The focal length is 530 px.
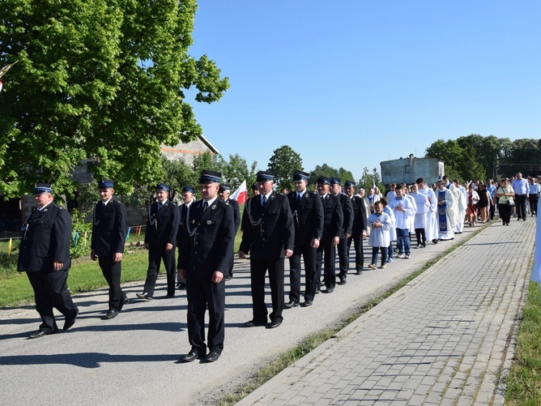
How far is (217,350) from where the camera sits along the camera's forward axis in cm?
597

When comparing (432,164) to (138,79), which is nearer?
(138,79)

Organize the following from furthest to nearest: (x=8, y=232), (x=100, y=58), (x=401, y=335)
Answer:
(x=8, y=232) > (x=100, y=58) > (x=401, y=335)

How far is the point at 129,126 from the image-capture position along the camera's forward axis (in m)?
21.3

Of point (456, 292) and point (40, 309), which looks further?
point (456, 292)

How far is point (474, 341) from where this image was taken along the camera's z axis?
19.5 feet

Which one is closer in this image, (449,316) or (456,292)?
(449,316)

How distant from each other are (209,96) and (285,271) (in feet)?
49.4

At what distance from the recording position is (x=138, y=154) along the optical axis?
20896mm

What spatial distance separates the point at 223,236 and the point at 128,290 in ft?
18.8

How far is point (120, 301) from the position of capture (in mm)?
8616

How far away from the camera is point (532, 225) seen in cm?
2095

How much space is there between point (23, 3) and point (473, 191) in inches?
761

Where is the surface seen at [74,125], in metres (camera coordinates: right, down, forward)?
(-7.20, -2.86, 19.64)

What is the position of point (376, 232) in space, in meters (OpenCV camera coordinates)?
(2.55, 0.70, 12.73)

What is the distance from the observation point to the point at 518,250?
1371cm

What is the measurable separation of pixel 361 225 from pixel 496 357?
721cm

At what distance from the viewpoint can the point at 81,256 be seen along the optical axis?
19175mm

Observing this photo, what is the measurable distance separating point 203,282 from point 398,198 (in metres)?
9.82

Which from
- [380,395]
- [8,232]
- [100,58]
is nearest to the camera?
[380,395]

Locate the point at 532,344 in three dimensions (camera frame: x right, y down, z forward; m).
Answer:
(2.81, 1.52, 5.64)

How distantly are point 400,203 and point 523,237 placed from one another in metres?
5.11

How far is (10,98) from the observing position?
18481mm
